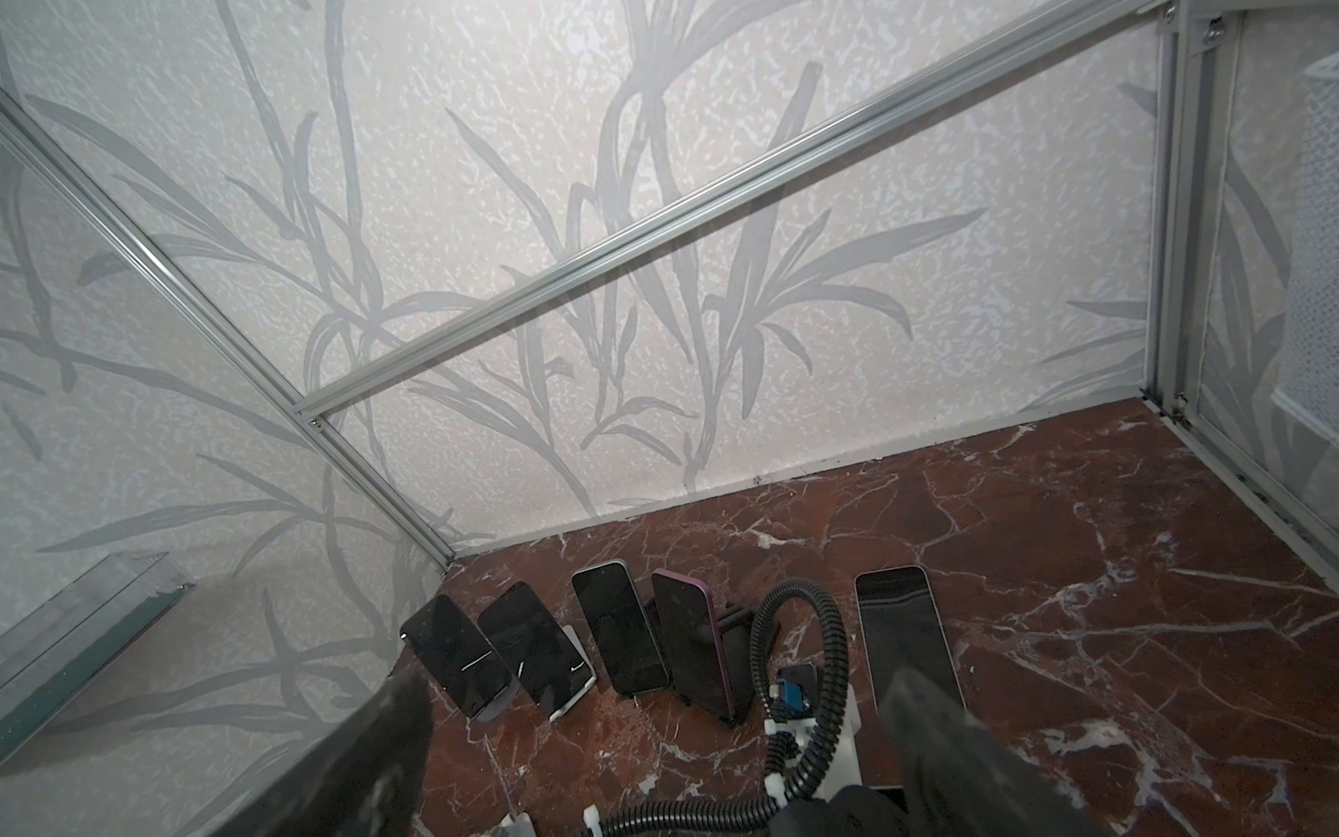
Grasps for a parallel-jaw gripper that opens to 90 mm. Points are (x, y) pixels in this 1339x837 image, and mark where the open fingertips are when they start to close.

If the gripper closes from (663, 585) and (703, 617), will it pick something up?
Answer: No

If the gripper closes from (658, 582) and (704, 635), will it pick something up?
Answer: No

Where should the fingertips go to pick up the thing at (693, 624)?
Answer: [[642, 633], [715, 580]]

